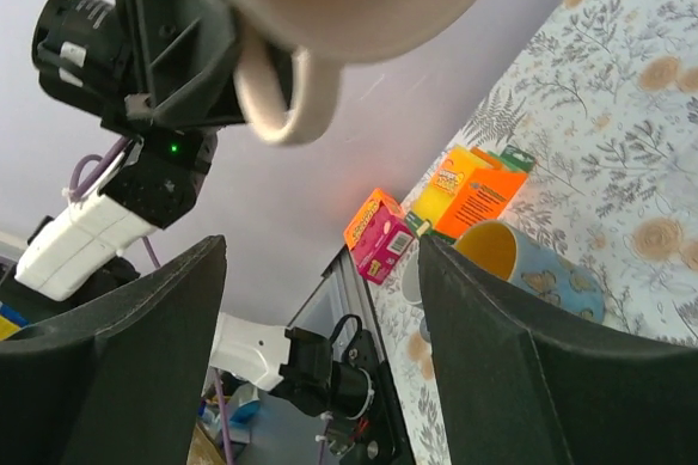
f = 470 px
In the frame, is the mug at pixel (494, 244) to the right or to the left of the handle? Answer: right
Which vertical direction in the image is the handle from the mug? Answer up or down. Answer: up
Looking at the mug, would the handle have to come closer to the camera or go farther from it to end up there? Answer: farther
